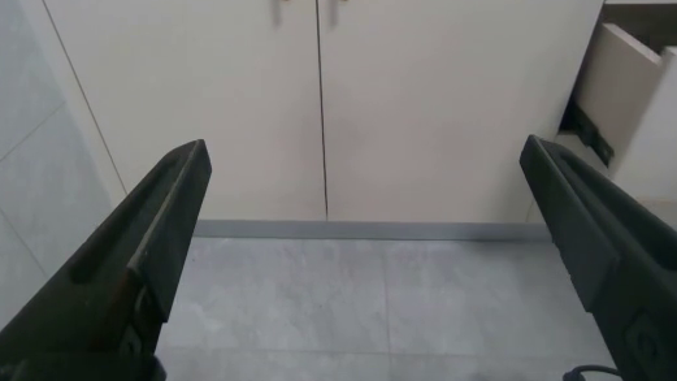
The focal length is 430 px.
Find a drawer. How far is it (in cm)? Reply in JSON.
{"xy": [665, 98], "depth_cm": 50.9}
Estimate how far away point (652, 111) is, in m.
0.52
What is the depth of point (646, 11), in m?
0.59
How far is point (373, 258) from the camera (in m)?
0.93
